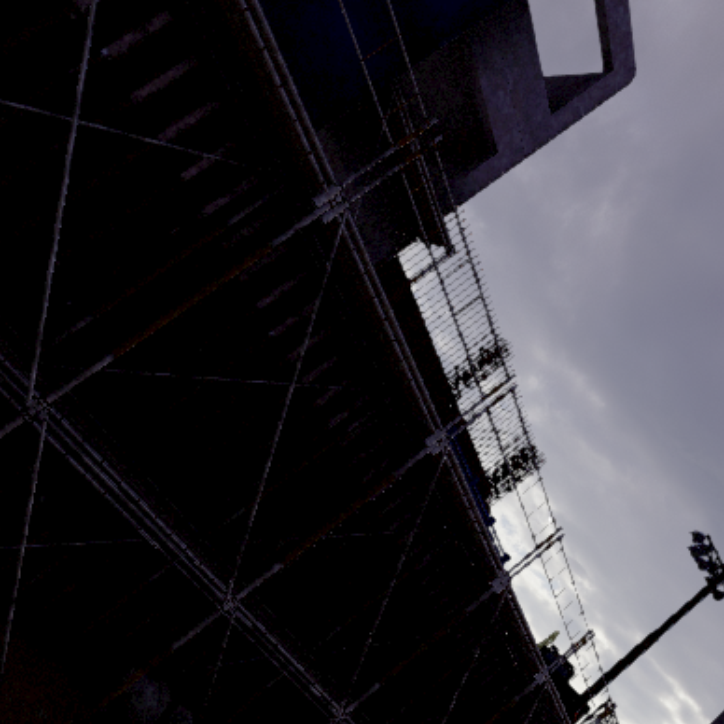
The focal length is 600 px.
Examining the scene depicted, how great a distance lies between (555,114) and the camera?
16.6 metres

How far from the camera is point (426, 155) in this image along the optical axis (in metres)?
19.1

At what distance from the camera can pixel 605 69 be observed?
17272 mm

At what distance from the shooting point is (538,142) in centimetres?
1665

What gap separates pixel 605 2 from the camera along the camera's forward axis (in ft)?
53.1

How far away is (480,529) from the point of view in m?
10.8

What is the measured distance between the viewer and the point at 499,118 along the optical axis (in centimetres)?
1574

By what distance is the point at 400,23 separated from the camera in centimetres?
1170

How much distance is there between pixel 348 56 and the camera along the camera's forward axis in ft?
37.2
